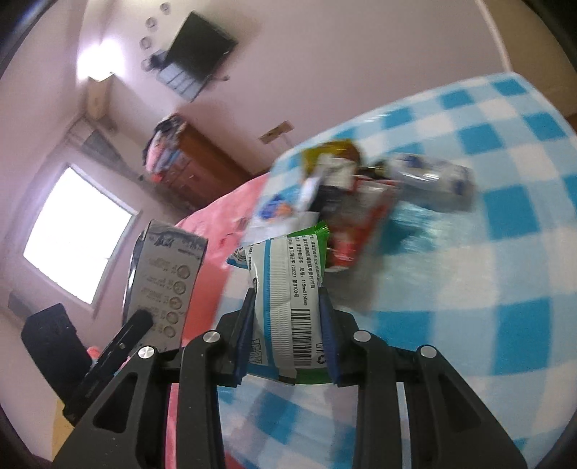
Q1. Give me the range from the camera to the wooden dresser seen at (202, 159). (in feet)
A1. Approx. 6 ft

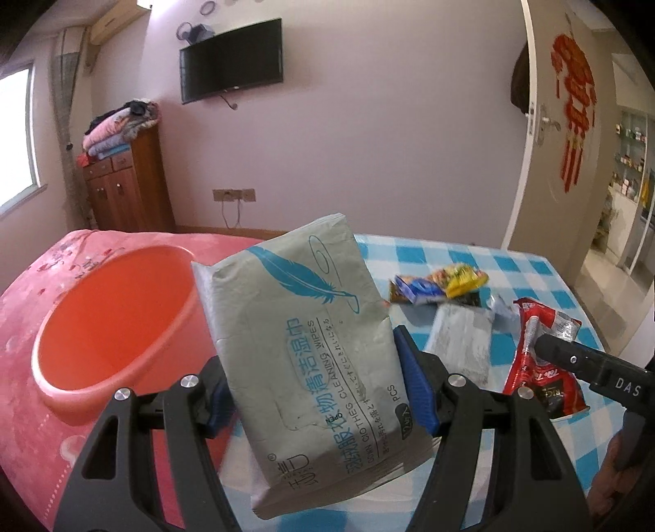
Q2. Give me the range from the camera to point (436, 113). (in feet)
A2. Approx. 4 ft

